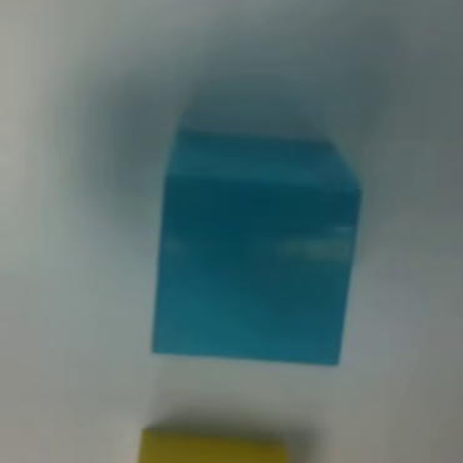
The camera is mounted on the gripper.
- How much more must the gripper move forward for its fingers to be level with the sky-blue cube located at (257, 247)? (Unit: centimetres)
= 3.7
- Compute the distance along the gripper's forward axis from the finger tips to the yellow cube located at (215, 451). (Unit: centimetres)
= 6.2
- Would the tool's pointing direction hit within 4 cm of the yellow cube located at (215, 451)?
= no
